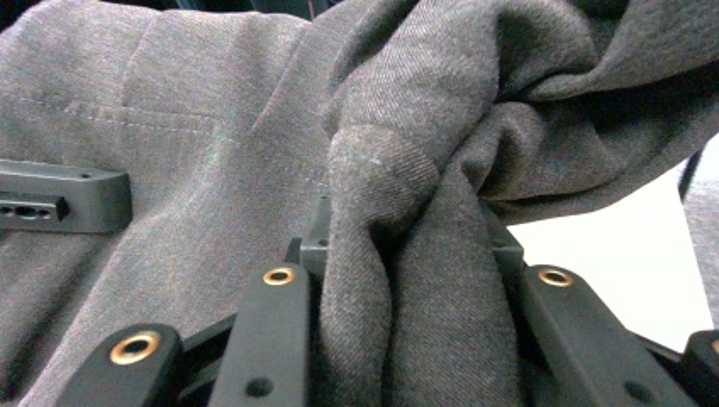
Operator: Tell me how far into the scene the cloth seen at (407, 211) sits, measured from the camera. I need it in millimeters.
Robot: 73 millimeters
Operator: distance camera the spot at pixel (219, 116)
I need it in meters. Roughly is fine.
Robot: 0.13 meters
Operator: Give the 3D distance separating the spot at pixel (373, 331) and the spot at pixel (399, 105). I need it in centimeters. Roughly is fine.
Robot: 4 centimeters
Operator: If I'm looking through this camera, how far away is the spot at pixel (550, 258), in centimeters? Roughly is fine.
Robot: 32 centimeters
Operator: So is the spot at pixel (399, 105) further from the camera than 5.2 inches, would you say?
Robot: no
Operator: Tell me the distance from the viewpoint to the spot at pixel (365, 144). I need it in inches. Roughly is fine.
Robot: 3 inches
